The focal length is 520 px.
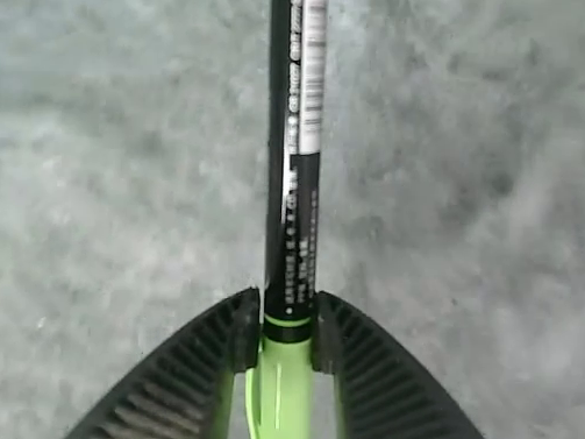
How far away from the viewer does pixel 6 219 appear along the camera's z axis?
16.1 cm

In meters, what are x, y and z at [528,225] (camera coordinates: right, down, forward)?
(0.071, 0.002, 0.154)

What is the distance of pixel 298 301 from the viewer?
119 mm

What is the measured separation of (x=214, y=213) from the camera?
158 millimetres

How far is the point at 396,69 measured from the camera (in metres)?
0.141

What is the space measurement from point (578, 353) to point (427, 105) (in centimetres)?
9.9

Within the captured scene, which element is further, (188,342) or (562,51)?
(562,51)

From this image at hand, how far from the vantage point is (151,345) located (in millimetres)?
175

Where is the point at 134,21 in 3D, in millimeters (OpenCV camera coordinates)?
(-41, -51, 139)

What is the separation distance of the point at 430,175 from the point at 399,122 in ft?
0.059

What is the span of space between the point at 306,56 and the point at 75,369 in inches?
5.29

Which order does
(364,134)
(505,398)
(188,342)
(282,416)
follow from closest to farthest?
1. (188,342)
2. (282,416)
3. (364,134)
4. (505,398)

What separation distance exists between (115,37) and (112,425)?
99mm

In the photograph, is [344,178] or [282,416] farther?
[344,178]

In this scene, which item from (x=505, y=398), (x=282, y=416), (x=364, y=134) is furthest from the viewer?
(x=505, y=398)

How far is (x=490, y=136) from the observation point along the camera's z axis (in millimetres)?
145

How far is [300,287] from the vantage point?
4.65 inches

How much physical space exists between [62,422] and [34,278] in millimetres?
56

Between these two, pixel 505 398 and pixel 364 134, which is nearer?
pixel 364 134

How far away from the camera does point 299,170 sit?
110mm

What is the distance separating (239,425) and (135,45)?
0.127 m

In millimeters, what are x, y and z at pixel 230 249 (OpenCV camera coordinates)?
(-19, 9, 162)

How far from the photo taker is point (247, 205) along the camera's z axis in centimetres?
15.6
